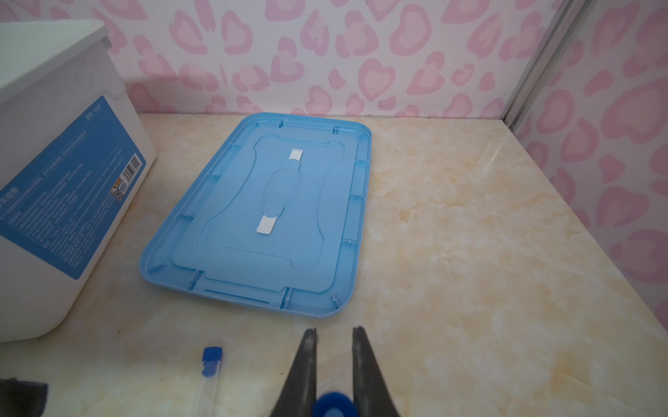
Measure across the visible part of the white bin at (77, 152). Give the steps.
Physical size ≈ 29.7 cm
Edge pixels: (77, 20), (77, 294)
Apparent size = 294 − 20 = 274 px
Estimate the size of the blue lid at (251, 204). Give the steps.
Physical size ≈ 24.8 cm
Edge pixels: (185, 193), (362, 224)
Apparent size = √((362 − 185)² + (224 − 193)²) = 180 px
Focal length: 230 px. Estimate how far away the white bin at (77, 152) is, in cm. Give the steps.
Depth = focal length × physical size / apparent size = 230 × 29.7 / 274 = 24.9 cm
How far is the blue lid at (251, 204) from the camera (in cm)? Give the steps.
Depth = focal length × physical size / apparent size = 230 × 24.8 / 180 = 31.7 cm
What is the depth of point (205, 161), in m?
0.392
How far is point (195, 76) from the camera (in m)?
0.472
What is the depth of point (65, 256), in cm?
23.4
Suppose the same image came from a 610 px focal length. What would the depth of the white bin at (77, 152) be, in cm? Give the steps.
Depth = focal length × physical size / apparent size = 610 × 29.7 / 274 = 66.1 cm
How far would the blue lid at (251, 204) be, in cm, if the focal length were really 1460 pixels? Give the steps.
Depth = focal length × physical size / apparent size = 1460 × 24.8 / 180 = 201.2 cm
